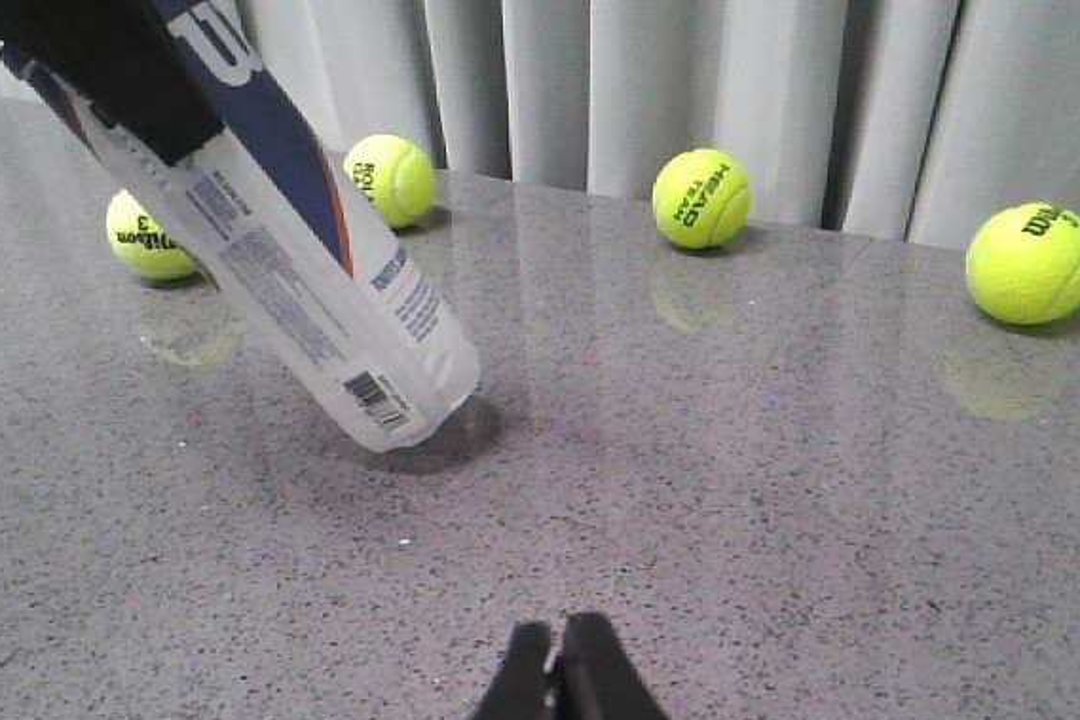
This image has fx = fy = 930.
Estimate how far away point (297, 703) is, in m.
0.325
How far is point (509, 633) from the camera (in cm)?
34.8
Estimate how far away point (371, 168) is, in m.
0.668
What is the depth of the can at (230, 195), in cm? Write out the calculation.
Actual size: about 6.8 cm
Endpoints: (179, 243), (307, 124)
Apparent size = sqrt((307 - 179)^2 + (243 - 124)^2) = 175 px
Distance from the camera = focal length * actual size / apparent size = 930 * 6.8 / 175 = 36.1 cm
